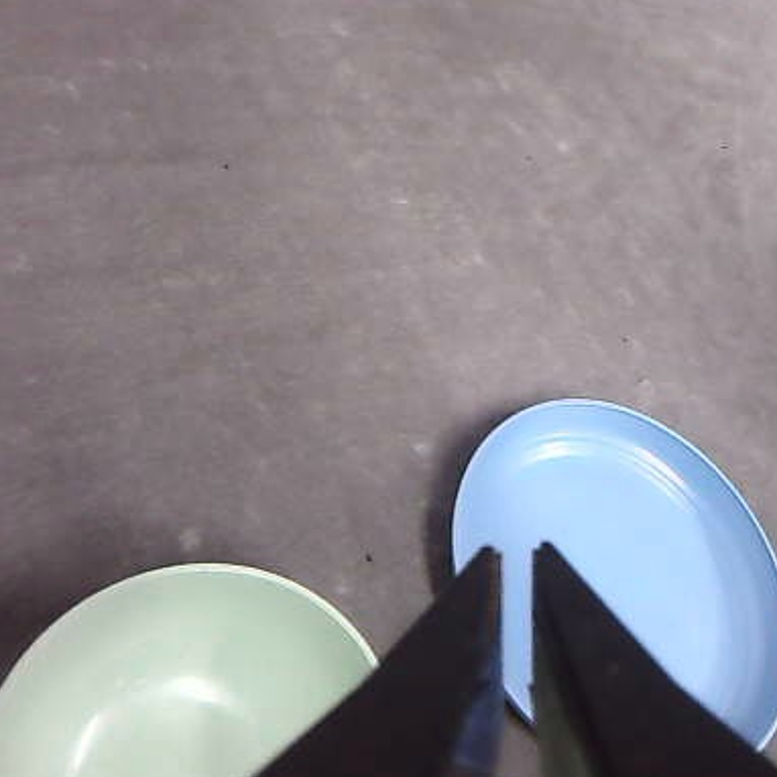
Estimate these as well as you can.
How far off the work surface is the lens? The lens's height over the work surface is 38.7 cm.
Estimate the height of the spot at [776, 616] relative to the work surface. Relative to the work surface, the height of the spot at [776, 616] is 2.1 cm.
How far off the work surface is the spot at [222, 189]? Relative to the work surface, the height of the spot at [222, 189] is 0.0 cm.
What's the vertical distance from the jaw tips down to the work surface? To bring its tips level with the work surface, the hand must descend 28.4 cm.
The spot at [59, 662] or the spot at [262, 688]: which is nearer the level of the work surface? Of the spot at [59, 662] and the spot at [262, 688], the spot at [262, 688] is lower.
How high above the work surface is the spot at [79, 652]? Relative to the work surface, the height of the spot at [79, 652] is 3.4 cm.
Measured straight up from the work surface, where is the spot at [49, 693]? Measured up from the work surface, the spot at [49, 693] is at 3.1 cm.
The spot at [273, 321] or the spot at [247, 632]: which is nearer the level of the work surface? Of the spot at [273, 321] and the spot at [247, 632], the spot at [273, 321] is lower.
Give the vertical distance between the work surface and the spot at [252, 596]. Relative to the work surface, the height of the spot at [252, 596] is 4.3 cm.
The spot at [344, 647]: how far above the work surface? The spot at [344, 647] is 4.6 cm above the work surface.
